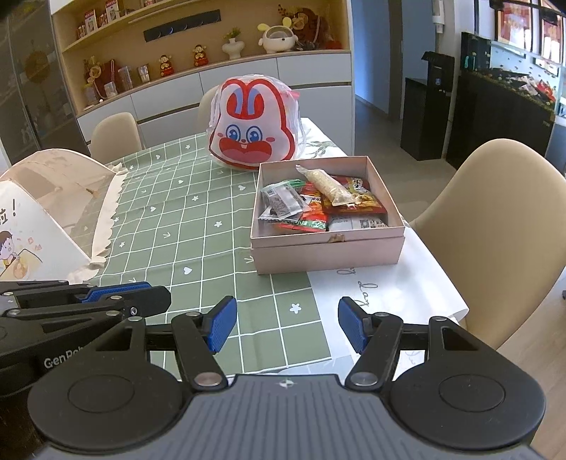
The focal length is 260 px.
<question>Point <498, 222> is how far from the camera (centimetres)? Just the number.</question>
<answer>46.9</answer>
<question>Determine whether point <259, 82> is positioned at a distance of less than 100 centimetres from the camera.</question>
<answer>Yes</answer>
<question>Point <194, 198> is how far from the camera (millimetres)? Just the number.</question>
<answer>524</answer>
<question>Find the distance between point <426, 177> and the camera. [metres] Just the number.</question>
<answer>1.925</answer>
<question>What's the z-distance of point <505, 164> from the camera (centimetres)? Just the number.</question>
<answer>44.1</answer>
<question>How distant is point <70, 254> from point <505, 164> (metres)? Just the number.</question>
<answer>0.950</answer>
